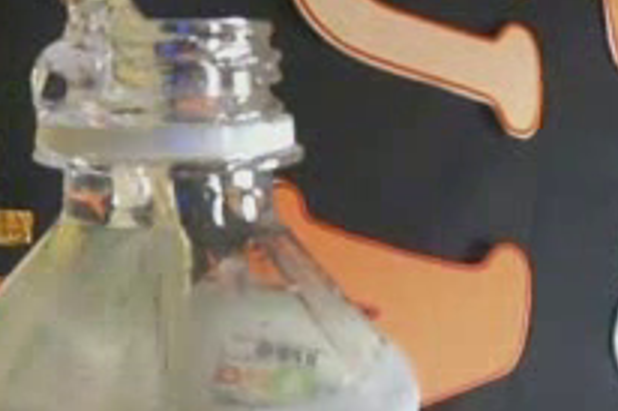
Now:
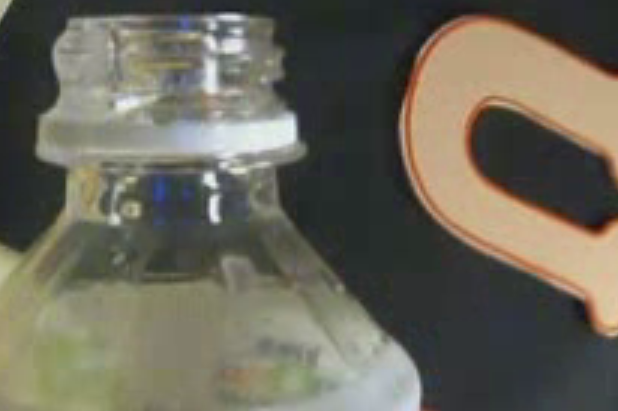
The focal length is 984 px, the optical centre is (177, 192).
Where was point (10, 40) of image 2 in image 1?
out of view
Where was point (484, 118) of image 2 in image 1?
out of view
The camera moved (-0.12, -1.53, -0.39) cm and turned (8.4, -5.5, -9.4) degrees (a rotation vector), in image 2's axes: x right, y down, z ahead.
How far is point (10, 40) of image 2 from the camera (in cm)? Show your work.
Match in image 1: out of view, so can't triangulate
Estimated depth: about 75.4 cm
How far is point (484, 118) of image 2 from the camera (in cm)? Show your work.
Match in image 1: out of view, so can't triangulate
Estimated depth: about 87.6 cm
